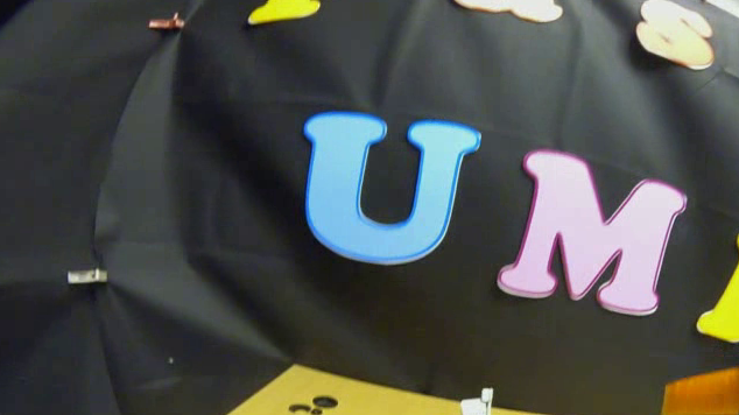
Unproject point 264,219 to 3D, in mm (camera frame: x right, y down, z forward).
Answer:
(-205, 18, 711)

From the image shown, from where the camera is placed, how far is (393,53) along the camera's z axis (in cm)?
68.1

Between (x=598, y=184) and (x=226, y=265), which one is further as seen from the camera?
(x=226, y=265)

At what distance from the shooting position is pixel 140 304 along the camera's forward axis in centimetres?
62.2

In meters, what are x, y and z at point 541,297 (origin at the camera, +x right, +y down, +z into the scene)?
(0.305, 0.174, 0.593)

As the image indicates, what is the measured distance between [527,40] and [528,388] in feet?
2.61

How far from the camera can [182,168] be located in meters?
0.72

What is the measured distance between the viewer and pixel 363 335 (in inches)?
27.06

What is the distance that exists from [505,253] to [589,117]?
0.34m

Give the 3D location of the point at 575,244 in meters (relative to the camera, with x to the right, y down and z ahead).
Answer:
(0.360, 0.059, 0.586)

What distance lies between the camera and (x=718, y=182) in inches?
19.93

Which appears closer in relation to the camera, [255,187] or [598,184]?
[598,184]

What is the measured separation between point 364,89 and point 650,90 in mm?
555

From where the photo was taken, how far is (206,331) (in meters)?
0.68

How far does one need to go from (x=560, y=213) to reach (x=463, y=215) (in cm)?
17.3

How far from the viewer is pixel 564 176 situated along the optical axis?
599 mm

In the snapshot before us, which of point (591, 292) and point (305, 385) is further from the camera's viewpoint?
point (305, 385)

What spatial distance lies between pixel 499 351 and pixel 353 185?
1.445 feet

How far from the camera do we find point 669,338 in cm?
51.0

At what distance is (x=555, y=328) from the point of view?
58.6 cm

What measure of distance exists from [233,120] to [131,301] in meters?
0.44
